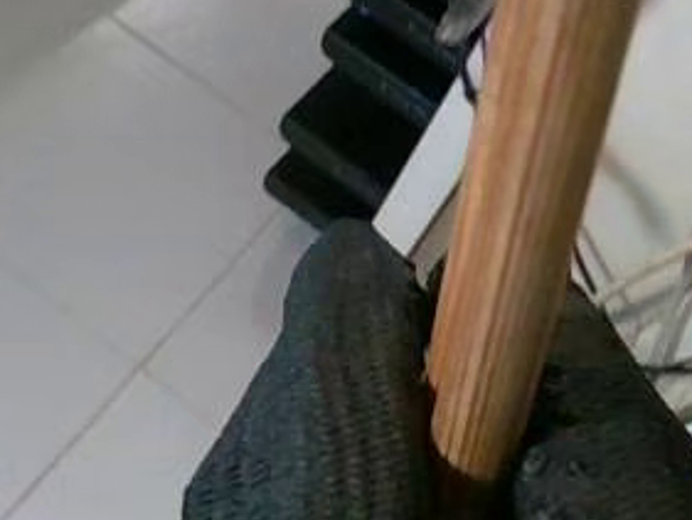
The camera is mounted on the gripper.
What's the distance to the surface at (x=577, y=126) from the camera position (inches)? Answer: About 2.3 inches.
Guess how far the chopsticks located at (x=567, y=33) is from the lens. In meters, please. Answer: About 0.057 meters.
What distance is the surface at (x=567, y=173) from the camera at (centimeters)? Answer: About 5.9 centimeters.
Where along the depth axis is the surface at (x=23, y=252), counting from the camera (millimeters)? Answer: About 872 millimeters.
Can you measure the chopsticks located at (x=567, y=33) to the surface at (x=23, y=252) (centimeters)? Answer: About 86.7 centimeters.
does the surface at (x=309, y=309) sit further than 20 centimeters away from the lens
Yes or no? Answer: No.
